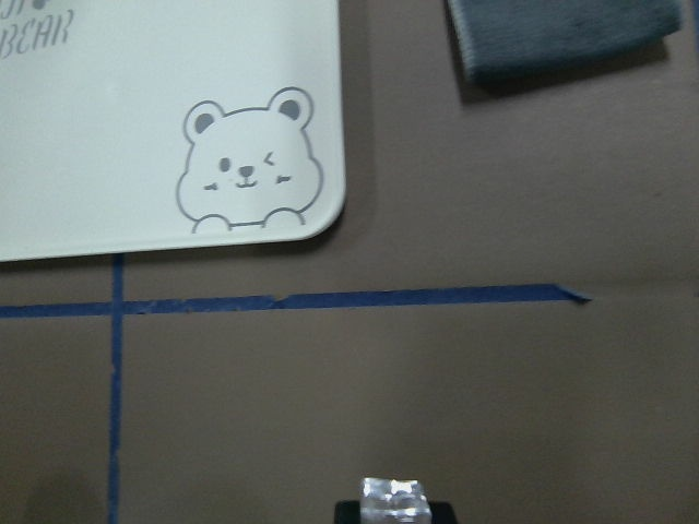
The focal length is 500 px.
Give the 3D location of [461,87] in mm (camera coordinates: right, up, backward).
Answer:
(69, 108, -316)

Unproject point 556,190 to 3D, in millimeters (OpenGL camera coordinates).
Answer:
(120, 41, -296)

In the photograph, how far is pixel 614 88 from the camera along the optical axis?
0.961ft

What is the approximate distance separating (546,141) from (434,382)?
0.521ft

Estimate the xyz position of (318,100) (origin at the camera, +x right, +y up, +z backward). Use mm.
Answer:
(-21, 104, -330)

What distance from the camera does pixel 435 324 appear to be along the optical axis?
0.306 metres

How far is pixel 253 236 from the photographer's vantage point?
33.3 centimetres

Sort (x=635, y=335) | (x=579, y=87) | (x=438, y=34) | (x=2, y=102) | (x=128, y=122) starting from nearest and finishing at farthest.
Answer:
(x=635, y=335), (x=579, y=87), (x=438, y=34), (x=128, y=122), (x=2, y=102)

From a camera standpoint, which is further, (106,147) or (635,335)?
(106,147)

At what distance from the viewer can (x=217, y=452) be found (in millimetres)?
337

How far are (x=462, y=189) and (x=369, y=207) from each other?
0.059 meters

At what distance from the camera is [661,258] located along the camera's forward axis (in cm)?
27.7

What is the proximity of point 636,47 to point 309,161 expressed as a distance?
19.9 centimetres

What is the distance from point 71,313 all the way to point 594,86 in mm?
390

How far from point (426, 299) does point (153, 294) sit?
0.196 meters

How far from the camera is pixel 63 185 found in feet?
1.293

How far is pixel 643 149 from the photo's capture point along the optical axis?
285 millimetres

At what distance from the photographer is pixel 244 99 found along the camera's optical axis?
1.140ft

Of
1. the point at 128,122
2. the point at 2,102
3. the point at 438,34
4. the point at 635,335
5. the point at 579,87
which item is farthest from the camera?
the point at 2,102

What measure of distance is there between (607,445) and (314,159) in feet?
0.785

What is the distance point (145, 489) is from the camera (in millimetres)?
349

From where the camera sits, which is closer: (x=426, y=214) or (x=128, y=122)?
(x=426, y=214)

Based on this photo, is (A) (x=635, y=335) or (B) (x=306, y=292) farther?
(B) (x=306, y=292)
